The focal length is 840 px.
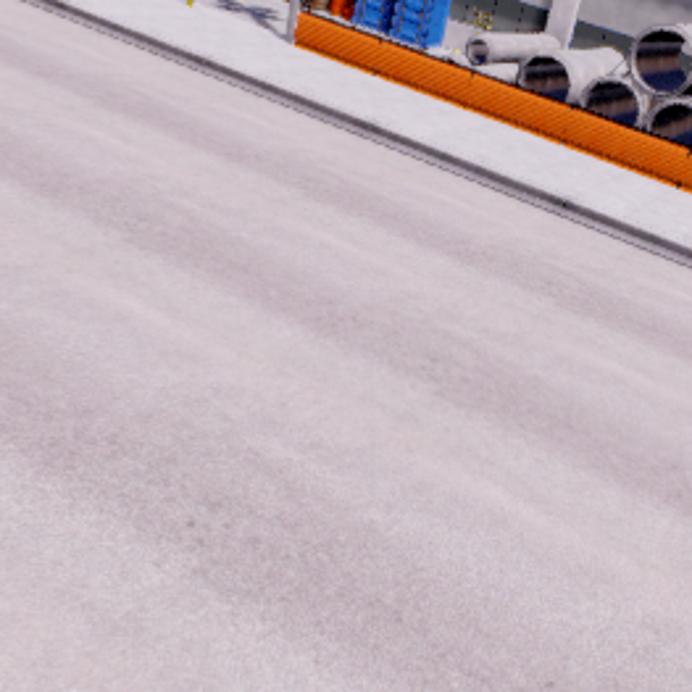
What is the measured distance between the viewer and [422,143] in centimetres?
1856

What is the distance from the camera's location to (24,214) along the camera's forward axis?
41.0 feet

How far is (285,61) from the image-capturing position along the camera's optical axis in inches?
906

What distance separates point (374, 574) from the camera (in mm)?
7466

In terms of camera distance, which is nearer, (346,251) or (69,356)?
(69,356)

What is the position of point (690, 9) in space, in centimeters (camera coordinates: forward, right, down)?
(2607, 1169, -1154)

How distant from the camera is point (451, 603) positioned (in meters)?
7.27

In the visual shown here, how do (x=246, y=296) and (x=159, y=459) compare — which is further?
(x=246, y=296)

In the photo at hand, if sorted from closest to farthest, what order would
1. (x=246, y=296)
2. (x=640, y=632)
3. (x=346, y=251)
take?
(x=640, y=632) → (x=246, y=296) → (x=346, y=251)

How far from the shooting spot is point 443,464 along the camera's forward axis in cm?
891

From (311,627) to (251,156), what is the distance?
11157 mm

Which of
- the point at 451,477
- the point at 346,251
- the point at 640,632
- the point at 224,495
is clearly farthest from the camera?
the point at 346,251

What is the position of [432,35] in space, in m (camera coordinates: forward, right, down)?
(30.87, 3.29, -11.77)

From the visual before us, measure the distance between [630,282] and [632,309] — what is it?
45.9 inches

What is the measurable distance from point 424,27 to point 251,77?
1186 centimetres

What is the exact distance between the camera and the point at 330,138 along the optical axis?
60.6 ft

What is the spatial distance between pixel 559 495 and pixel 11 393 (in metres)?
5.40

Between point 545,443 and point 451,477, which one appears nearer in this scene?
point 451,477

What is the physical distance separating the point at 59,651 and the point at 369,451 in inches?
132

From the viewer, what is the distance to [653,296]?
546 inches

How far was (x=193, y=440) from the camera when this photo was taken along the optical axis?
28.6 ft

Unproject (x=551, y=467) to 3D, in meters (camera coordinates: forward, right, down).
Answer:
(9.12, 2.27, 1.31)

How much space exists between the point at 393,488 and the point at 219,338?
3.11 m
